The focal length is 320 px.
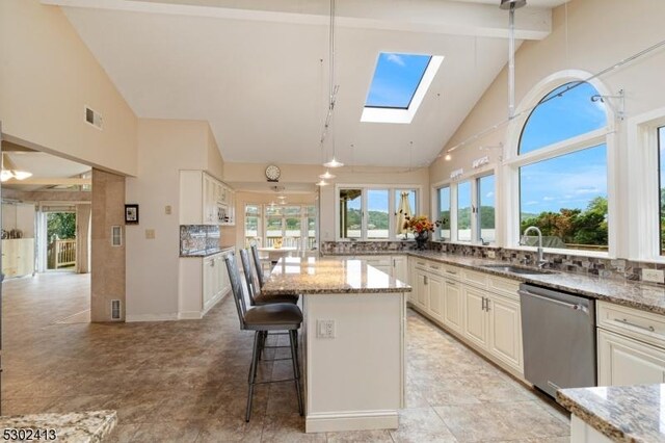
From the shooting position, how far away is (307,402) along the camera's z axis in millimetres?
2074

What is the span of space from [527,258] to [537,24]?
2340mm

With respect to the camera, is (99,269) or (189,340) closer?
(189,340)

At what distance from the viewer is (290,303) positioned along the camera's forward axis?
315cm

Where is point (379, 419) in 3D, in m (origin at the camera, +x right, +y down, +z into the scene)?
(0.31, 1.30, 2.08)

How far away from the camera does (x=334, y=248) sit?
5.87 meters

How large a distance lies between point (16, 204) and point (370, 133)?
9.54 meters

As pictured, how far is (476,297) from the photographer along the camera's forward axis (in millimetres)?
3281

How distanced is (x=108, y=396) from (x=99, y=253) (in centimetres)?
265

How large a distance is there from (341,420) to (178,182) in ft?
12.8

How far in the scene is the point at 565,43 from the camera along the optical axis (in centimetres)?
296

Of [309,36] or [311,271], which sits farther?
[309,36]

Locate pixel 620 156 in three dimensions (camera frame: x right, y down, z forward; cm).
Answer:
(225, -51, 248)

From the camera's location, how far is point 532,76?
3.38 meters

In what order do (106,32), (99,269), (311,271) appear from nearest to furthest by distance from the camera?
(311,271) → (106,32) → (99,269)

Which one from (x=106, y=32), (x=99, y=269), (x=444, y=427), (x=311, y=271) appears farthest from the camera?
(x=99, y=269)

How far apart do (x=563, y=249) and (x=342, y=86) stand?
314cm

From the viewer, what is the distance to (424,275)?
4625 millimetres

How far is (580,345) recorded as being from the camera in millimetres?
2092

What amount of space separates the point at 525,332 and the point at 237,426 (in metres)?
2.27

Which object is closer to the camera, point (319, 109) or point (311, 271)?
point (311, 271)

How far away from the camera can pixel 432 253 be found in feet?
16.5

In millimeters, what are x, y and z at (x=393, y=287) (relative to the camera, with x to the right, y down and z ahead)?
(395, 429, 2061)
